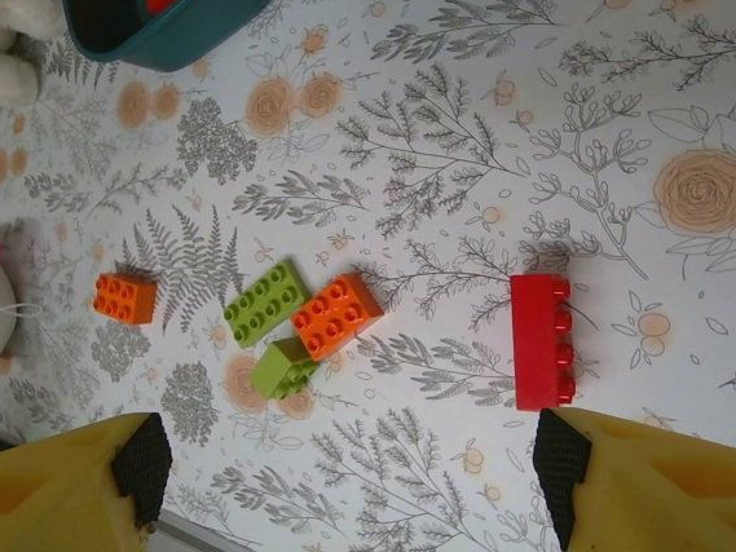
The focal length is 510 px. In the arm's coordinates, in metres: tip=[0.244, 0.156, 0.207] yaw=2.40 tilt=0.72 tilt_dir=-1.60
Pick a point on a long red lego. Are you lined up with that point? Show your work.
Long red lego: at (540, 340)
Going straight down, the gripper lands at: (525, 341)
Offset right in the picture ~ 0.006 m
Offset up in the picture ~ 0.000 m
Picture right, in the arm's axes = (cos(yaw), sin(yaw)) = (cos(2.40), sin(2.40)) = (-0.737, 0.675)
Picture up, in the arm's axes = (-sin(yaw), cos(yaw)) = (-0.675, -0.737)
Move = offset right * picture right + offset up * picture up = 0.006 * (-0.737, 0.675) + 0.000 * (-0.675, -0.737) = (-0.004, 0.004) m
Goal = tip + move = (0.244, 0.156) + (-0.004, 0.004) = (0.240, 0.160) m
Length of the move = sqrt((-0.004)**2 + 0.004**2) = 0.006 m
Lined up (within 0.02 m)? 0.006 < 0.02, so yes
